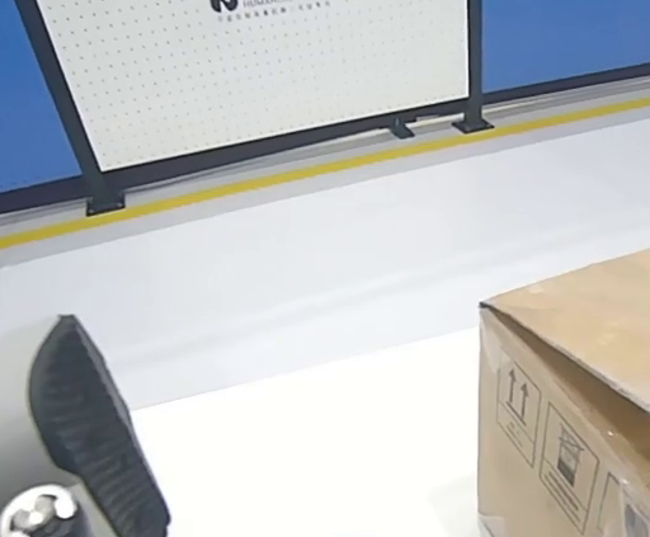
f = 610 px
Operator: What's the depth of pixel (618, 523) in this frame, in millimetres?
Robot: 199mm
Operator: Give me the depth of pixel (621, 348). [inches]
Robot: 8.5in
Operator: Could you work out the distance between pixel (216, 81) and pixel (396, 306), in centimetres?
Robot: 116.3cm
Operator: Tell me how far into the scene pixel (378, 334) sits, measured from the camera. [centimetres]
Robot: 152.5cm
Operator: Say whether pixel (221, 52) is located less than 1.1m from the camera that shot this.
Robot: No
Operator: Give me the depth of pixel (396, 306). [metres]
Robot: 1.612m
